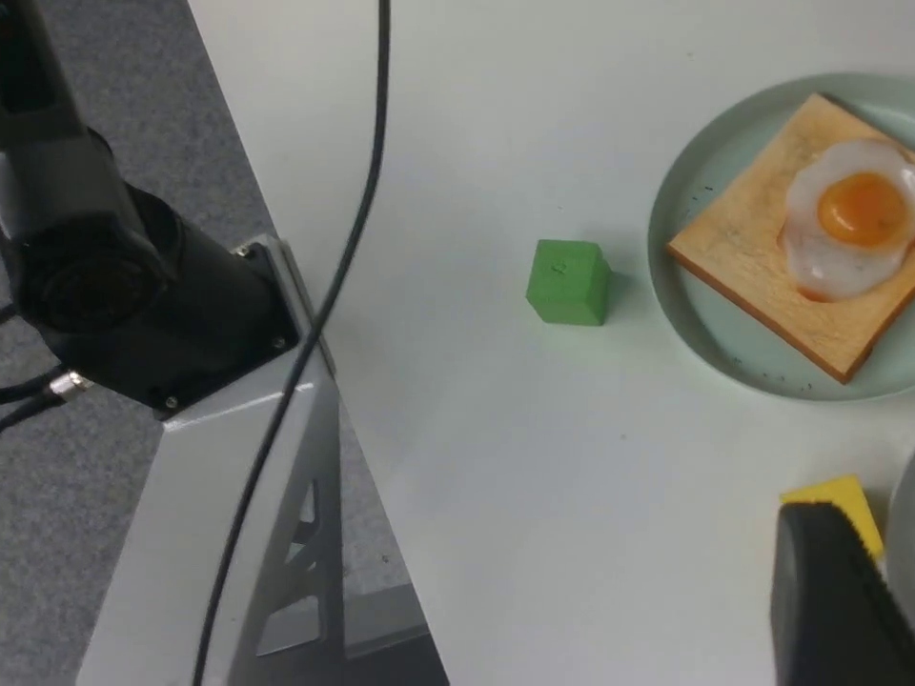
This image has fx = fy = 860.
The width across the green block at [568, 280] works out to 45 millimetres.
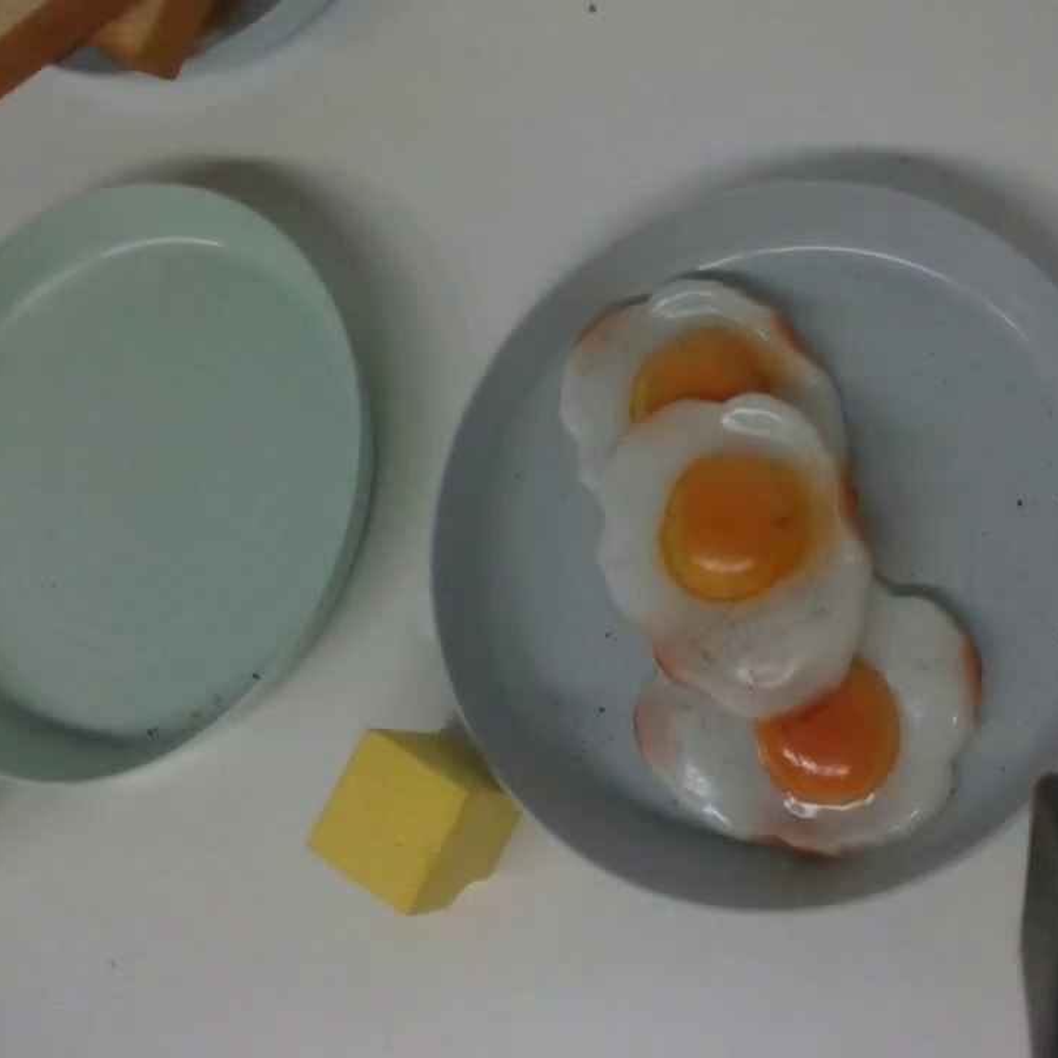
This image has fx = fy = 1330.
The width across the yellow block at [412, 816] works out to 48 millimetres.
